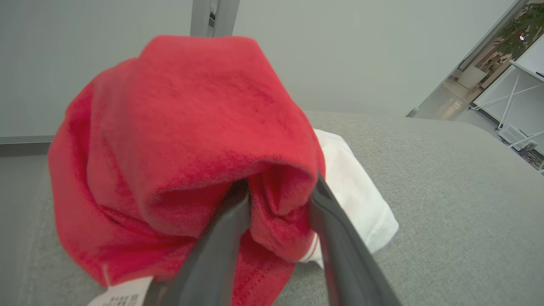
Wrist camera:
1. Find the depth of the spot at (x=408, y=245). Answer in centimetres. Number only.
16.8
2. Quick one: depth of the spot at (x=461, y=208), in centimetres? Number only.
22.9
3. how far apart the spot at (x=408, y=245) and the spot at (x=461, y=208)
Answer in centimetres. Number only.
12.1
4. What is the distance between the spot at (x=480, y=56) and the spot at (x=68, y=268), measured point to point, in centimetres? Number only.
455.2
5. I need to know which is nearer the camera, the spot at (x=480, y=56) or the spot at (x=91, y=249).
spot at (x=91, y=249)
